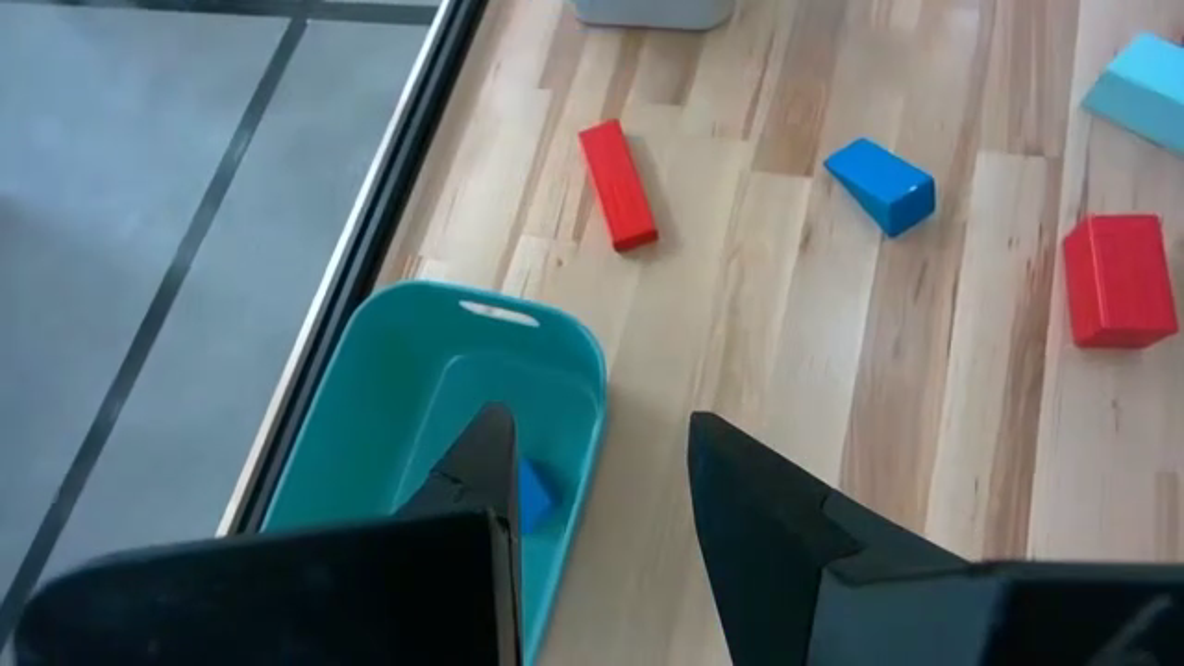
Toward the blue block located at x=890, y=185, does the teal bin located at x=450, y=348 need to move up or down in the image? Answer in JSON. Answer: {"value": "up"}
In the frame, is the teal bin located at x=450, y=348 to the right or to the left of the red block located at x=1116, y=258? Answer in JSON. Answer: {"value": "left"}
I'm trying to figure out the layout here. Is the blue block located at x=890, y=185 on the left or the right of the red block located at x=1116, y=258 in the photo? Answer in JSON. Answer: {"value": "left"}
